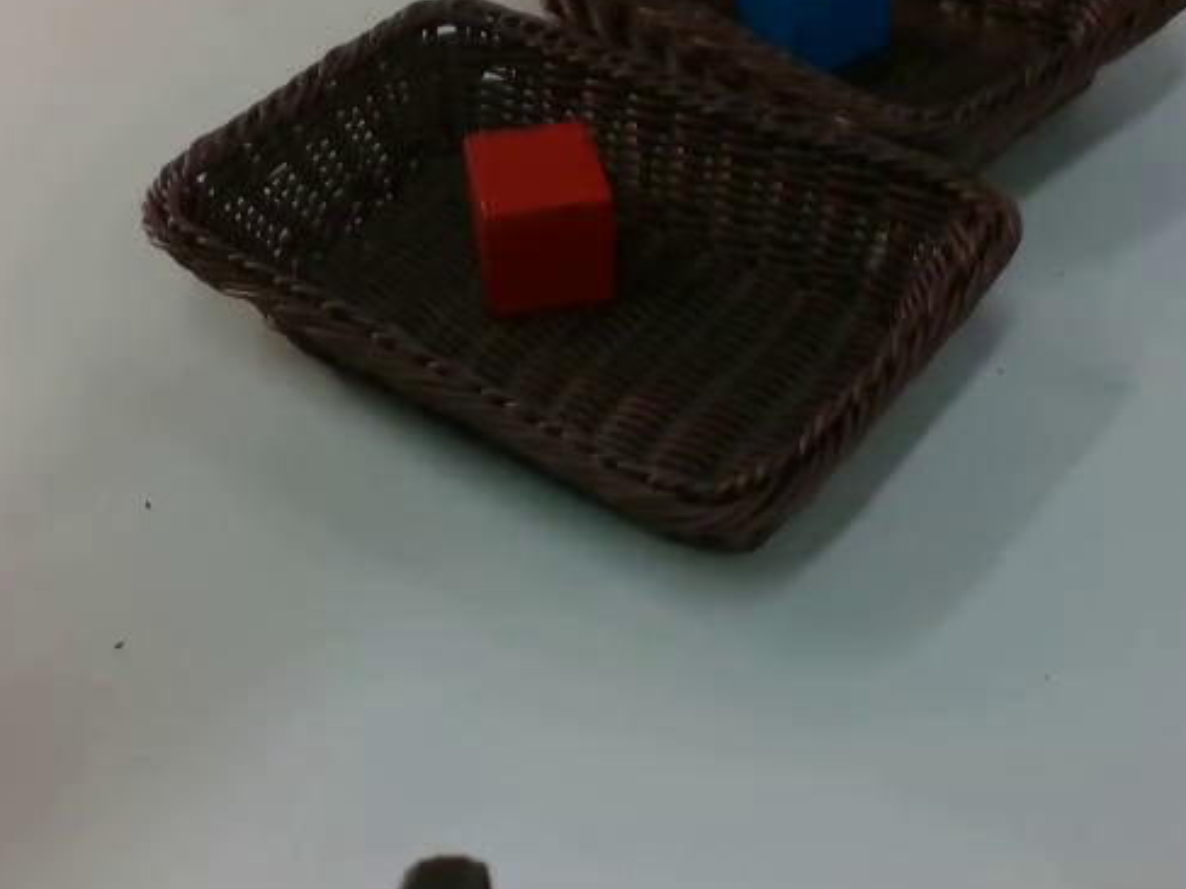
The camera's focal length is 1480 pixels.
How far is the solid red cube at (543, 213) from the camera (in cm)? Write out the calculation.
Real span: about 6.8 cm
Opposite edges: (532, 130), (557, 308)
Apparent span = sqrt((557 - 532)^2 + (308 - 130)^2) = 180 px
Depth = focal length * real span / apparent span = 1480 * 6.8 / 180 = 55.9 cm
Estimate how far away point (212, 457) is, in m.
0.56
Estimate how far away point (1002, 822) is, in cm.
43.2
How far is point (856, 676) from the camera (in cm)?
46.9
